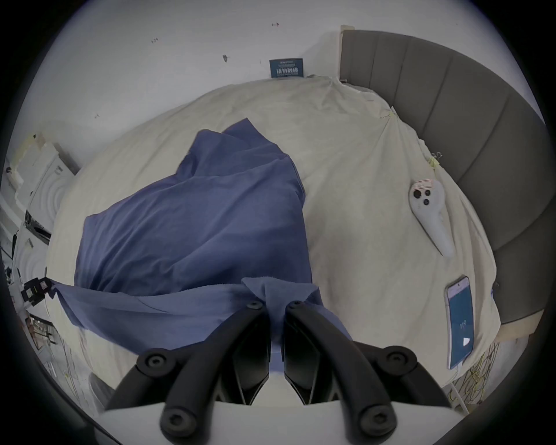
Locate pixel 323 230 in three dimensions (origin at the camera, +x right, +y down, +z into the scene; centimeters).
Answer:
(6.1, 1.0, 21.4)

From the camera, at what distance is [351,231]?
0.210 metres

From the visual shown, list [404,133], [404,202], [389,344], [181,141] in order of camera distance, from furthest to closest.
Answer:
[181,141], [404,133], [404,202], [389,344]

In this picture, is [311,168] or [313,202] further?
[311,168]

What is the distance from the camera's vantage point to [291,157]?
0.932 ft

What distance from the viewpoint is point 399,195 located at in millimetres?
223

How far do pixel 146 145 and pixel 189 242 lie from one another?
493 mm

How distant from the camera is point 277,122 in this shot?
1.155 feet

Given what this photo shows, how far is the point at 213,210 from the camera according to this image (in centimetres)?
24.5

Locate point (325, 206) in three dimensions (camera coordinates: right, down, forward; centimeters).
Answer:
(6.8, -2.4, 22.9)

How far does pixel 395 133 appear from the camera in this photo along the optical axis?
0.925ft

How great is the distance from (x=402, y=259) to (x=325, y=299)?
12.4cm

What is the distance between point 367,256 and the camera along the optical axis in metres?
0.193

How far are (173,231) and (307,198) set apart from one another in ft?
0.724

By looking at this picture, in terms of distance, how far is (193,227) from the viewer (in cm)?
23.5

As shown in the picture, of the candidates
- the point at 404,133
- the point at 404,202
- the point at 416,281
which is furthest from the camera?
the point at 404,133

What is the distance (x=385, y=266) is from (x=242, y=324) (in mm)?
197

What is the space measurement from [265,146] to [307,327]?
305 mm

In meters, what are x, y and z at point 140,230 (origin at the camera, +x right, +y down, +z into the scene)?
(-0.265, 0.014, 0.245)

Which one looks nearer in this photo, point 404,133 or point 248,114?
point 404,133

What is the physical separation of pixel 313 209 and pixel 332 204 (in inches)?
1.15

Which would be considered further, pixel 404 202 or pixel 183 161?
pixel 183 161

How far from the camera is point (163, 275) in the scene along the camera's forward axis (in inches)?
7.84
